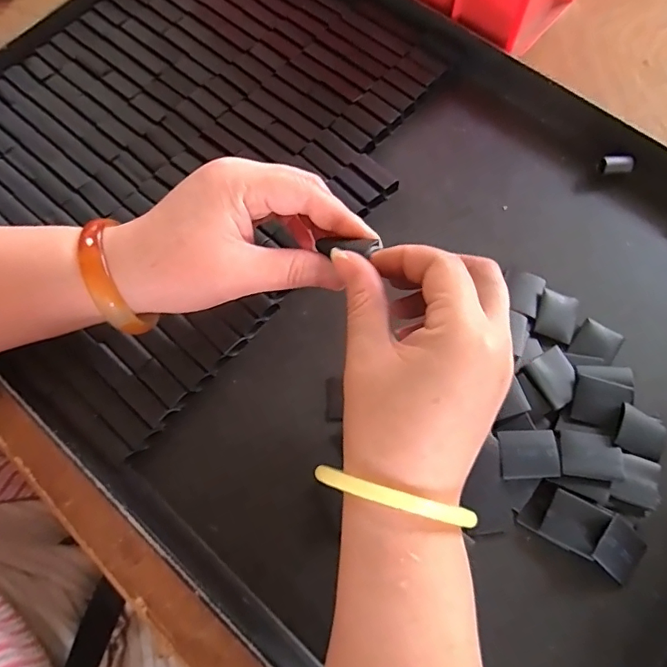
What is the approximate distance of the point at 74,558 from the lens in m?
0.374

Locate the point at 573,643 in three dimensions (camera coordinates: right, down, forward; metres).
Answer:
(0.124, 0.160, 0.263)

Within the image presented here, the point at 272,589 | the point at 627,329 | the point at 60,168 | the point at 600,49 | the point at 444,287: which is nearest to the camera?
the point at 444,287

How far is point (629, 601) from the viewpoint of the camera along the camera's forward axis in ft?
0.884

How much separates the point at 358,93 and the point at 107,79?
0.619 feet

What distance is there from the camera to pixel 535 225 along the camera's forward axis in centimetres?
34.9

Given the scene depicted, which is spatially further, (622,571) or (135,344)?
(135,344)

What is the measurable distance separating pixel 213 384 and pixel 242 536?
91 millimetres

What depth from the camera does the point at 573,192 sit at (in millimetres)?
357

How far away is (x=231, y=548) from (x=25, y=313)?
16.9 cm

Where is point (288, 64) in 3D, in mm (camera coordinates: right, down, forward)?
(-34, -202, 383)

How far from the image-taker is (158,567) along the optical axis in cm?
29.9

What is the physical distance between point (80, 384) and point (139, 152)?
0.555ft

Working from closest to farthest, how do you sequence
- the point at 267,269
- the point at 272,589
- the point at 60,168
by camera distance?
the point at 267,269
the point at 272,589
the point at 60,168

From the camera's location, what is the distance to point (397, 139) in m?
0.377

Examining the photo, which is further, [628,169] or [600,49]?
[600,49]

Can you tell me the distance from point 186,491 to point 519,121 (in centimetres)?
34.4

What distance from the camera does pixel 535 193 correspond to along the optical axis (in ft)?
1.174

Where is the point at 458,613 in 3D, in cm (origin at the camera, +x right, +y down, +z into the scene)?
(4.8, 10.8, 19.6)

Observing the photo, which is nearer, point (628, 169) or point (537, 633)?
point (537, 633)

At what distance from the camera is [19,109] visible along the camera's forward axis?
37.8 cm

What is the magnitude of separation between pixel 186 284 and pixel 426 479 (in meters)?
0.145

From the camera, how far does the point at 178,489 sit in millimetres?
301
